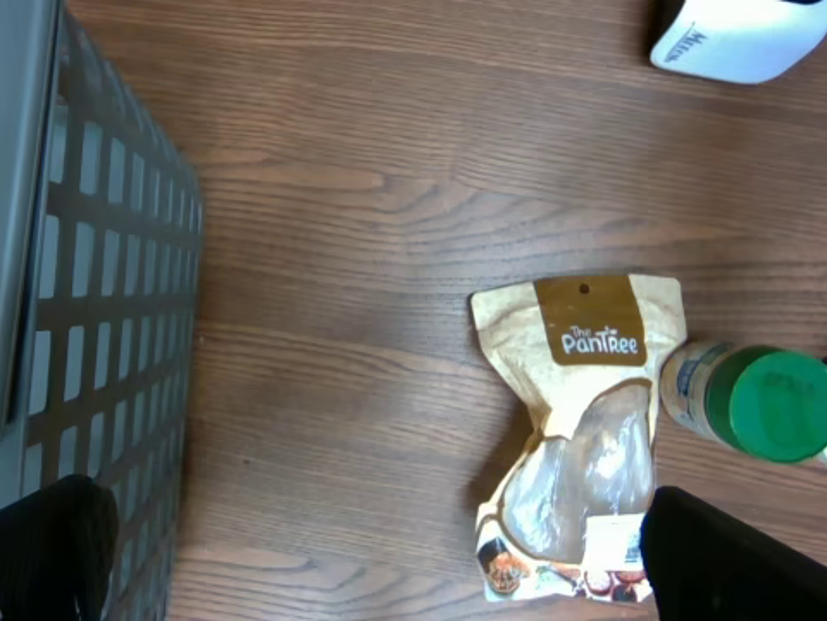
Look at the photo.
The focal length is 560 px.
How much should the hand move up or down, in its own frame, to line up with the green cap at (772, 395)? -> 11.2 cm down
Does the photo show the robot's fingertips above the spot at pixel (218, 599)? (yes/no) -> yes
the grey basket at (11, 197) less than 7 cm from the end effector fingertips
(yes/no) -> no
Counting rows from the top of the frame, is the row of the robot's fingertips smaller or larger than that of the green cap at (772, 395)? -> larger
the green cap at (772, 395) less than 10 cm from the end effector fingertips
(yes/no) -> no
